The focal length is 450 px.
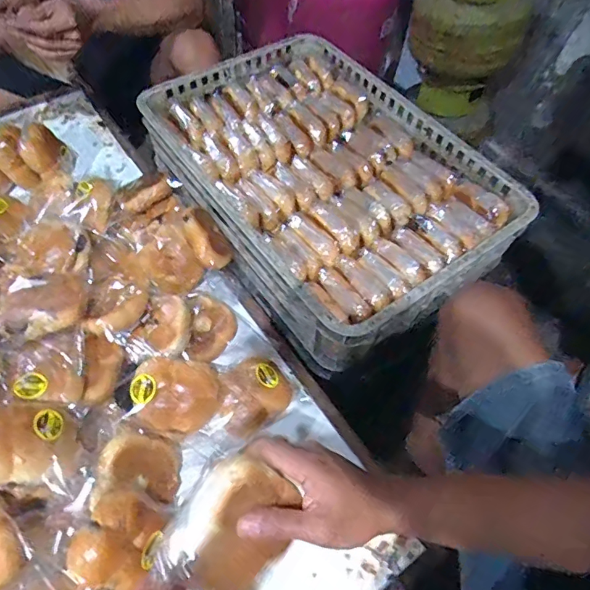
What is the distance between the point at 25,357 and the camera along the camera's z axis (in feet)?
1.869

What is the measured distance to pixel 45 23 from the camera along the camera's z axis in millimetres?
720

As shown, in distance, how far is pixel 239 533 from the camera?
354mm

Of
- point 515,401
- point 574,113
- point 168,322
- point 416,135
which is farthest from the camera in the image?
point 574,113

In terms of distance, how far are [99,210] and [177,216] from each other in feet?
0.446

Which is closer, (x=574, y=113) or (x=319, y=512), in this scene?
(x=319, y=512)

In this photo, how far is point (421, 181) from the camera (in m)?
0.733

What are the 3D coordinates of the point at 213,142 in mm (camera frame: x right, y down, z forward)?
(-141, -264, 782)

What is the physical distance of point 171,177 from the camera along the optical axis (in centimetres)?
79.2

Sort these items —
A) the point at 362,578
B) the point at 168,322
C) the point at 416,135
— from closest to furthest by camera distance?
1. the point at 362,578
2. the point at 168,322
3. the point at 416,135

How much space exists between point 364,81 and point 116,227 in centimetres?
52.7

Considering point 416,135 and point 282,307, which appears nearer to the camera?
point 282,307

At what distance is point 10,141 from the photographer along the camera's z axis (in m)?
0.809

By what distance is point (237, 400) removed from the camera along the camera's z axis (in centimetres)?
64.8

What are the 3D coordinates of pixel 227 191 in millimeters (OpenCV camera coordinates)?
(-107, -163, 715)

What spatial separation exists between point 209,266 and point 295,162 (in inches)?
9.84

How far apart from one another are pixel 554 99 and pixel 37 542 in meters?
1.232

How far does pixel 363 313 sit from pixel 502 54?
2.144 ft

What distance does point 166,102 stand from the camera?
82.0 cm

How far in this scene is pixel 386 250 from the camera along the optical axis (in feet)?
2.243

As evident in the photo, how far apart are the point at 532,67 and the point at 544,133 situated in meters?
0.256

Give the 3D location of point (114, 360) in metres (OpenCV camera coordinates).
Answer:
(-0.254, 0.093, 0.638)

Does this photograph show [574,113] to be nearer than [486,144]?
Yes
